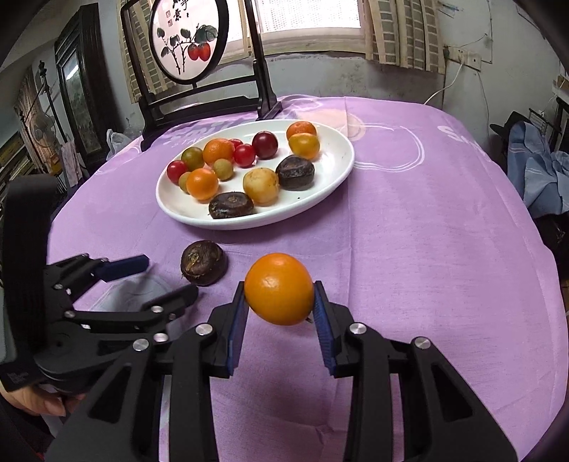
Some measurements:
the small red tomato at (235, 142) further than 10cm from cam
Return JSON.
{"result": true}
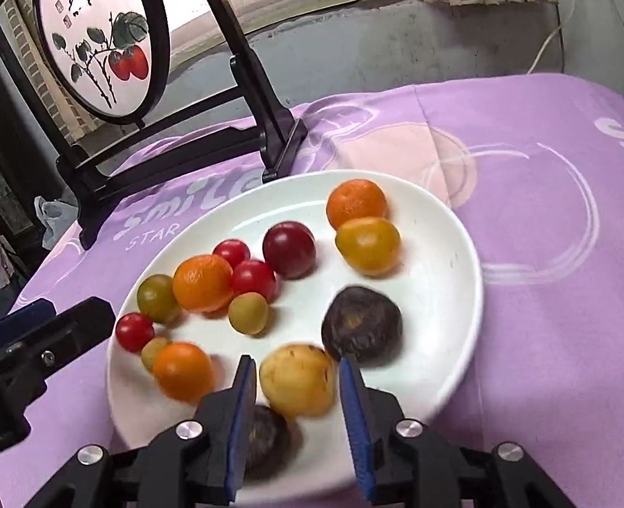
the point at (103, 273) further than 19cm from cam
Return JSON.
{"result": true}
